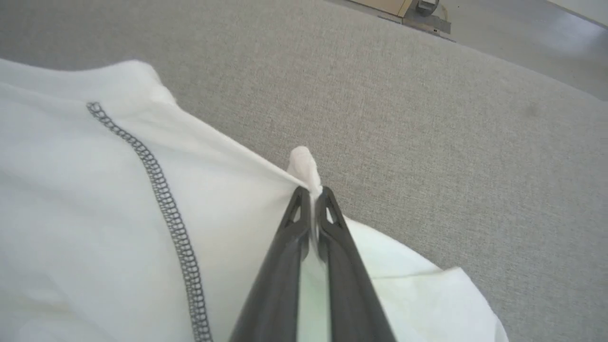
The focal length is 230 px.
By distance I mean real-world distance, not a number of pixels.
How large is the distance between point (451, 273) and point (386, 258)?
52mm

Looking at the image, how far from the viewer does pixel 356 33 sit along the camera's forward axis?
0.717 ft

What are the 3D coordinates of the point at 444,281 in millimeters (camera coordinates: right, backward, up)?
(91, -151, -72)

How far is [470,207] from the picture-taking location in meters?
0.18

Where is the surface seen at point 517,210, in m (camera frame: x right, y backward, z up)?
(0.175, -0.187, -0.033)

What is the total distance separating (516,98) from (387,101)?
0.14 metres

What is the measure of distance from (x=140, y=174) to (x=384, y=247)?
0.509 ft

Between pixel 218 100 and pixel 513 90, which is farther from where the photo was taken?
pixel 513 90

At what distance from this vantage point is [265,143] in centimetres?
17.5

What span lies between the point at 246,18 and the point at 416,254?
23.7cm

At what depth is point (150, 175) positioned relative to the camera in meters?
0.14

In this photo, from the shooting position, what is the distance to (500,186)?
0.19 metres

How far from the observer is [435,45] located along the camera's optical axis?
0.23 m

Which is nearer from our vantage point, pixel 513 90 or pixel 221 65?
pixel 221 65

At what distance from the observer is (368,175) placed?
178mm

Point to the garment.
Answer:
(304,164)

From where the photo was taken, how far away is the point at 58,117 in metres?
0.14

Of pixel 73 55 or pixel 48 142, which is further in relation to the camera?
pixel 73 55
